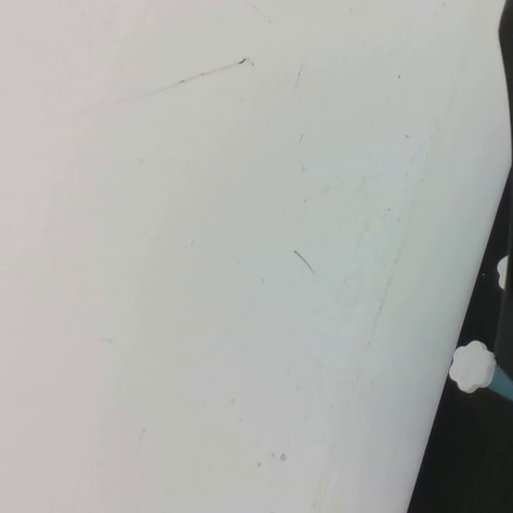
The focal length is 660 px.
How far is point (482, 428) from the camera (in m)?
0.552
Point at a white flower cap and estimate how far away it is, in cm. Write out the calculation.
Position in the image: (472, 369)
Edges: (455, 350), (488, 383)
Span in pixels = √((488 - 455)² + (383 - 350)²) = 47 px
True span ≈ 2.9 cm
Distance = focal length × true span / span in pixels = 660 × 2.9 / 47 = 40.7 cm
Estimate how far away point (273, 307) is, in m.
0.480
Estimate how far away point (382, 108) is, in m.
0.547
